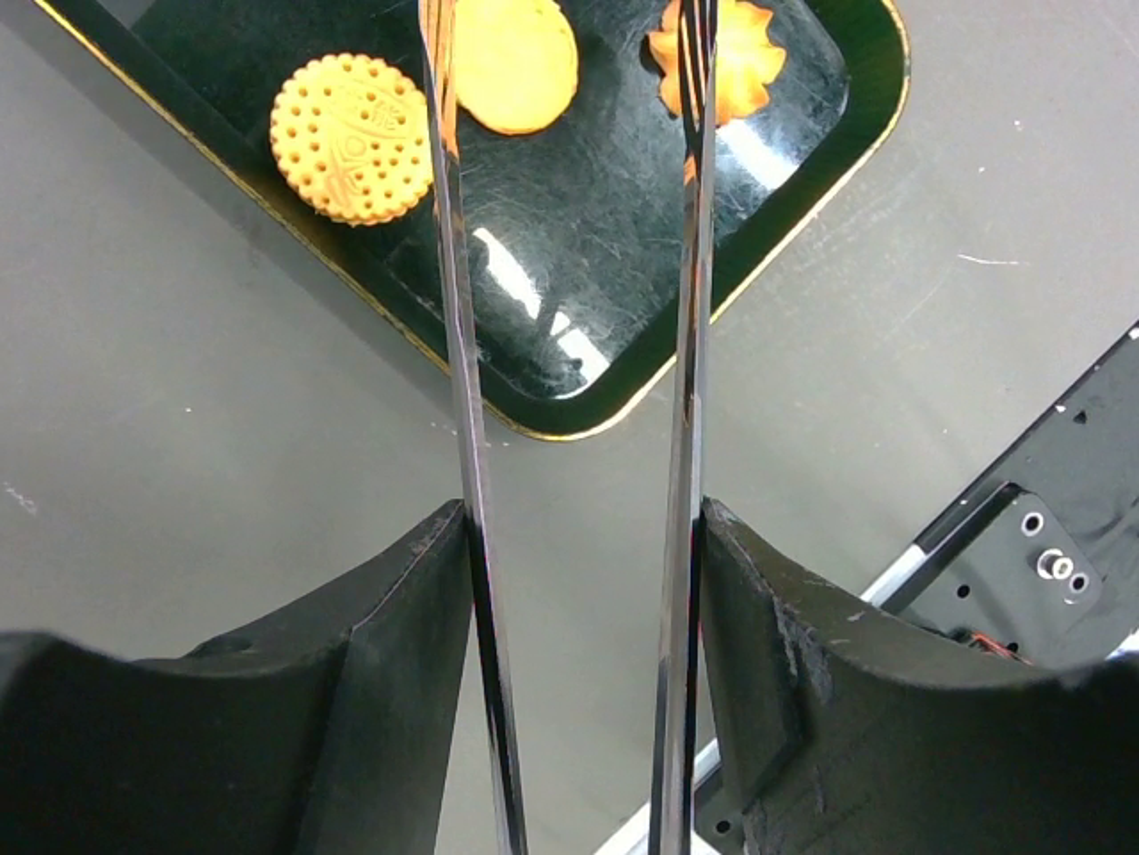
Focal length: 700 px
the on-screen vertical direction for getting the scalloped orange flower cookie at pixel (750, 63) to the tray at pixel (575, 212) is down
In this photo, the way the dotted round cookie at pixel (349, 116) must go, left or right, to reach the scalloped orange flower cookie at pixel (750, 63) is right.
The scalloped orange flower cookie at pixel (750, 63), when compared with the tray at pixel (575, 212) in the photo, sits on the right.
